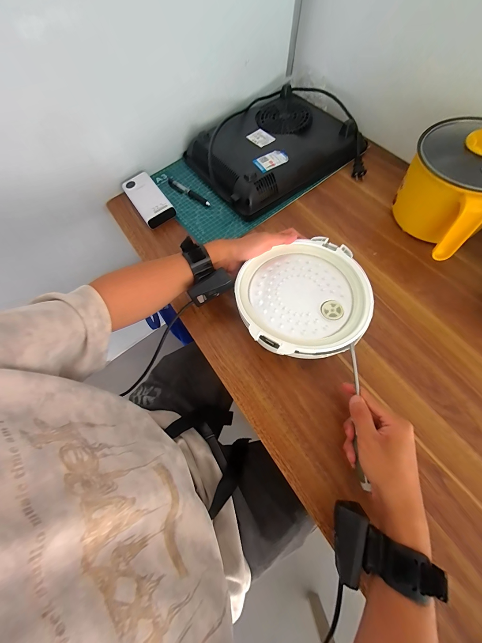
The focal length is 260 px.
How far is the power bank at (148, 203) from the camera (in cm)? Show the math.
Edges: (133, 177), (164, 222)
Real size parallel to the image plane ≈ 12.3 cm
Size in the image = √((164 − 133)² + (222 − 177)²) = 55 px
Depth = focal length × real size / size in the image = 260 × 12.3 / 55 = 58.1 cm
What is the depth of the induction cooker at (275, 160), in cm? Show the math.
Edges: (205, 184), (350, 114)
Real size parallel to the image plane ≈ 36.8 cm
Size in the image = √((350 − 205)² + (184 − 114)²) = 161 px
Depth = focal length × real size / size in the image = 260 × 36.8 / 161 = 59.4 cm
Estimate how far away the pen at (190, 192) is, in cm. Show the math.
Edges: (167, 181), (210, 206)
Real size parallel to the image plane ≈ 11.2 cm
Size in the image = √((210 − 167)² + (206 − 181)²) = 50 px
Depth = focal length × real size / size in the image = 260 × 11.2 / 50 = 58.2 cm
